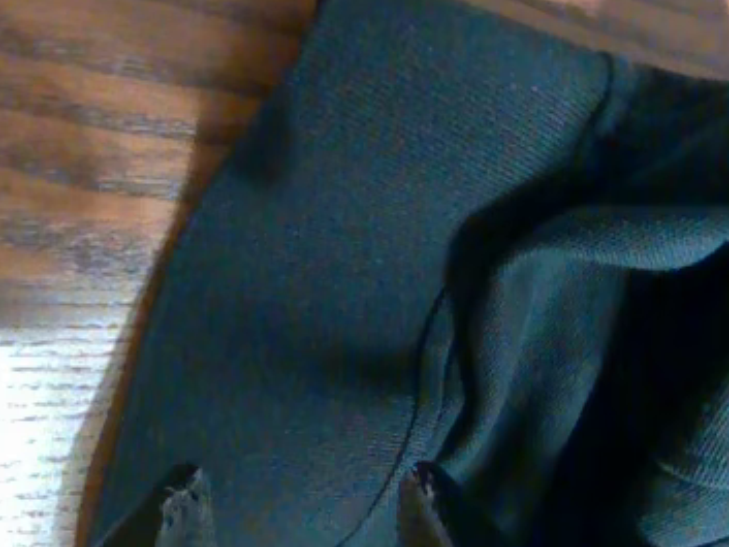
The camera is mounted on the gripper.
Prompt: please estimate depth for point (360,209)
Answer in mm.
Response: Approximately 130 millimetres.

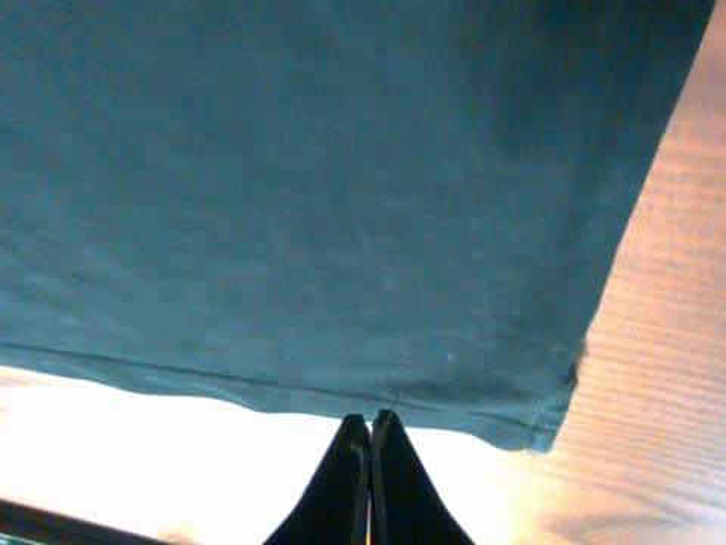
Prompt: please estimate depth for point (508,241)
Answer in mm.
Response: Approximately 144 millimetres.

